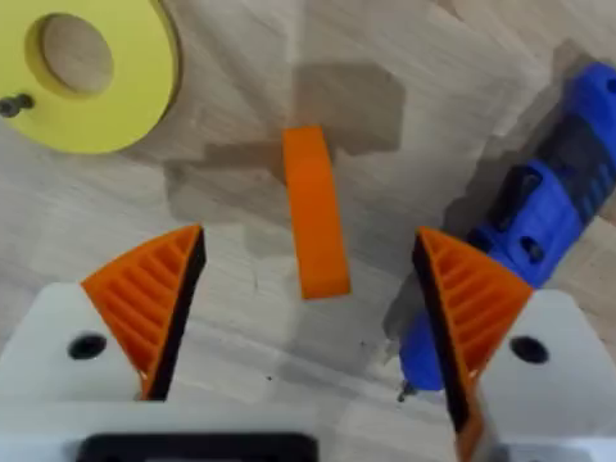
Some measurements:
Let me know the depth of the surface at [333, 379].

34.4 cm

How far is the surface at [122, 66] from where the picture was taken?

20.6 cm

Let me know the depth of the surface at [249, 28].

21.8 cm

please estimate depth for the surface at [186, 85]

22.8 cm

